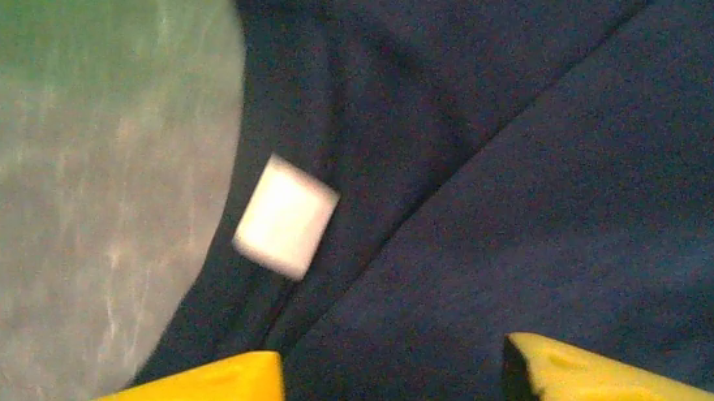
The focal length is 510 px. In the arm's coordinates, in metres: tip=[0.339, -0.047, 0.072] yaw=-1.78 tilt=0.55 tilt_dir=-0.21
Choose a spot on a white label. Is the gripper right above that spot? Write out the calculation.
White label: pixel (287, 215)
Going straight down, the gripper lands at: (392, 307)
Offset right in the image ≈ -0.032 m
Offset up in the image ≈ 0.028 m
Image right, in the arm's axes = (cos(yaw), sin(yaw)) = (cos(-1.78), sin(-1.78)) = (-0.208, -0.978)
Image up, in the arm's axes = (-sin(yaw), cos(yaw)) = (0.978, -0.208)
Move = offset right · image right + offset up · image up = -0.032 · (-0.208, -0.978) + 0.028 · (0.978, -0.208) = (0.034, 0.025) m
New position = tip + move = (0.339, -0.047) + (0.034, 0.025) = (0.373, -0.022) m
Length of the move = √(0.034² + 0.025²) = 0.042 m
Lined up (within 0.02 m)? 0.042 ≥ 0.02, so no
